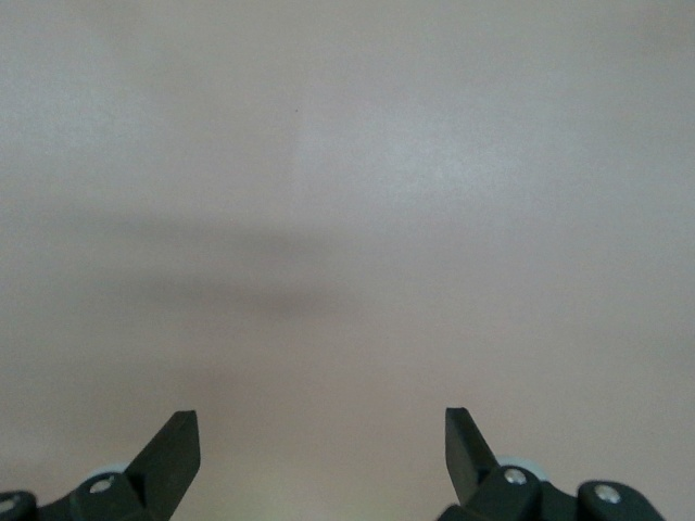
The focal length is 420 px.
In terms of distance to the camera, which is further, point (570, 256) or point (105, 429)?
point (105, 429)

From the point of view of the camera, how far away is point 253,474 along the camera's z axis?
0.672 m

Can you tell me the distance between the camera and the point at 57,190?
0.588 metres

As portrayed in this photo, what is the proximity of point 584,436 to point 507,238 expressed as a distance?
34.5 cm

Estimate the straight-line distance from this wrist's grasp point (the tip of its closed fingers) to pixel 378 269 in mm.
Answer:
448

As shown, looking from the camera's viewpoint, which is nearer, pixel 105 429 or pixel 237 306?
pixel 237 306

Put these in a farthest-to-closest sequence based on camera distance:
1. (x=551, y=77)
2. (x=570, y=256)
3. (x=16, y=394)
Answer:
(x=16, y=394) > (x=570, y=256) > (x=551, y=77)

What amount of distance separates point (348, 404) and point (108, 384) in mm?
372

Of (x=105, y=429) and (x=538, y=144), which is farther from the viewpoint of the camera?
(x=105, y=429)

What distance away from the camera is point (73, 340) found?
0.631 m

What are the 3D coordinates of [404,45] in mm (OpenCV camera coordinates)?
(71, -286, 550)

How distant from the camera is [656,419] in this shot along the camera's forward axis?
64.6cm

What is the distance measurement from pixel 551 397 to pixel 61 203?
2.551ft

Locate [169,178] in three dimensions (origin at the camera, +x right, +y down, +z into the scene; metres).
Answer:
(-0.252, -0.117, 0.585)

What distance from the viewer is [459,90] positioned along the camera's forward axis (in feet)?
1.837

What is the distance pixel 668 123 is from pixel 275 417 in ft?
2.304

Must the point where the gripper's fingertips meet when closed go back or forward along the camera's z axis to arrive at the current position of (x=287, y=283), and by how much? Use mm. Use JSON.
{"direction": "forward", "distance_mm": 449}

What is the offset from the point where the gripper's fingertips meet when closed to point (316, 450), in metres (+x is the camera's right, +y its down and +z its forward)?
(-0.043, 0.239, 0.499)

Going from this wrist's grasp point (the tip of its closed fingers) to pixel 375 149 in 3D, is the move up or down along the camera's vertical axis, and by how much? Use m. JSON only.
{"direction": "up", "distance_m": 0.214}

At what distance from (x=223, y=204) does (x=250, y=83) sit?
0.552 feet

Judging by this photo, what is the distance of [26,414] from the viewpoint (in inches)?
25.80

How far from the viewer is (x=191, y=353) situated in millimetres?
634

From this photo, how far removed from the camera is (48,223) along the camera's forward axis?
597 mm

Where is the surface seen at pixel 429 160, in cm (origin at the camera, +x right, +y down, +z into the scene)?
(10.9, -14.0, 57.7)

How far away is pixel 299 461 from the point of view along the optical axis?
2.187 ft

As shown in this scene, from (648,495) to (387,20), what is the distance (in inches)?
32.47

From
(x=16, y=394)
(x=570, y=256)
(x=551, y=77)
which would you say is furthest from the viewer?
(x=16, y=394)
